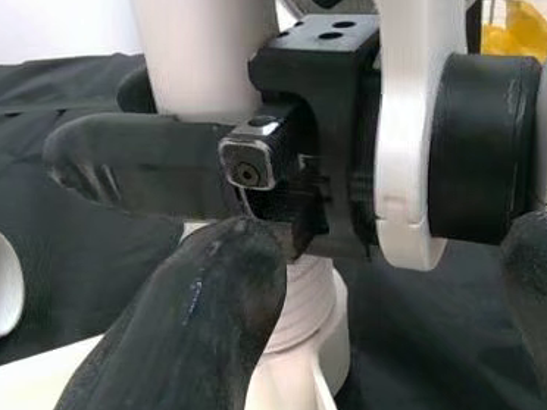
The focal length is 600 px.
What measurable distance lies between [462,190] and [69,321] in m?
0.216

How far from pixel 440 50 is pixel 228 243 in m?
0.071

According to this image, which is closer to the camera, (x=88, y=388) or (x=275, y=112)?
(x=88, y=388)

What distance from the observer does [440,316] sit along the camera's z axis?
0.257 meters

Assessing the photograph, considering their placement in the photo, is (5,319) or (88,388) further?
(5,319)

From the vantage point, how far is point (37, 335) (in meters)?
0.280

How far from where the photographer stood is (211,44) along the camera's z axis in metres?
0.135

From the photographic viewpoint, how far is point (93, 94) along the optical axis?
0.515 metres

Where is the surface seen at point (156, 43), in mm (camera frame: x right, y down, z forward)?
(-26, -37, 140)

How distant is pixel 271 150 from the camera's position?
126 mm

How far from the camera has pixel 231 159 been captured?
13.0cm

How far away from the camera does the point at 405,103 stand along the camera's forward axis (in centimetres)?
12.4

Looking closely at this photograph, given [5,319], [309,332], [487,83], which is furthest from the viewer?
[5,319]

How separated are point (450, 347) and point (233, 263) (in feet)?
0.610

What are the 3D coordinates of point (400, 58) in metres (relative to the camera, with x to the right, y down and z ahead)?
(0.027, -0.031, 0.123)

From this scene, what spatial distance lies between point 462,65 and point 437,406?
143 mm

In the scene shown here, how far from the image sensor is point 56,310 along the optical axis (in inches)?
11.48

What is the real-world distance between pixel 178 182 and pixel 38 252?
212mm

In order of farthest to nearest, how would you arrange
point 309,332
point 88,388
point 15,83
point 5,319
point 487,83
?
point 15,83 > point 5,319 > point 309,332 > point 487,83 > point 88,388

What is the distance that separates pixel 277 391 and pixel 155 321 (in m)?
0.156

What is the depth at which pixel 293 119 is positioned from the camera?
0.133 m

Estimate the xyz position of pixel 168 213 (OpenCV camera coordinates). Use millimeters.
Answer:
(-27, 2, 157)

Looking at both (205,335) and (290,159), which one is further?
(290,159)
